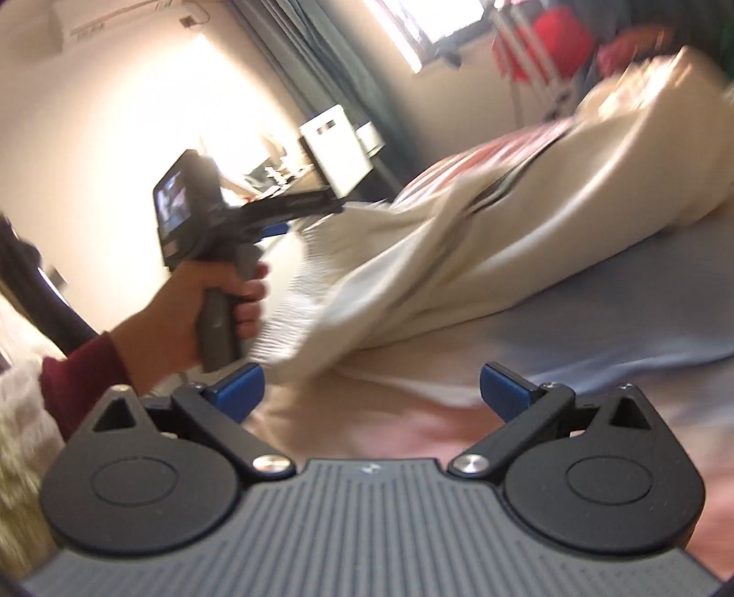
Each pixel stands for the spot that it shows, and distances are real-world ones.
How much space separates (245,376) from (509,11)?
5.250ft

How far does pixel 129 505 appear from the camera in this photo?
0.119ft

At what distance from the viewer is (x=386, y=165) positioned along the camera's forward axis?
1.977 m

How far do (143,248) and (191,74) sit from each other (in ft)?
3.909

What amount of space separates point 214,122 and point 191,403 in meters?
2.125

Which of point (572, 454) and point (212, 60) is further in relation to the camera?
point (212, 60)

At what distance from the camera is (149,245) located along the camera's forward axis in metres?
1.368

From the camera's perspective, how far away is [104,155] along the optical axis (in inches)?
48.22

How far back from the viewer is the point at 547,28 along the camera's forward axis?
3.096 feet

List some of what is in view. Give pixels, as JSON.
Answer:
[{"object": "ribbed hem", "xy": [293, 303]}, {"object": "dark red sleeve", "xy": [78, 376]}]

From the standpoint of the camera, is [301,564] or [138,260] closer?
[301,564]

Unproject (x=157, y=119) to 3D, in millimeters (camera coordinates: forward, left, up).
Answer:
(1455, 1212, 936)

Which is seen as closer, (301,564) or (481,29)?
(301,564)

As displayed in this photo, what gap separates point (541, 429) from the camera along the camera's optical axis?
0.068 metres

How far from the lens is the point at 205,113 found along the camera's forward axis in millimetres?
1675

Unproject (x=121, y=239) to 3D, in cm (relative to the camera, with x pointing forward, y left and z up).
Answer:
(126.6, 118.1, 22.3)

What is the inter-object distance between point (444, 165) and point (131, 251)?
56.58 inches

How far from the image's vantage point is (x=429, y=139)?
67.87 inches
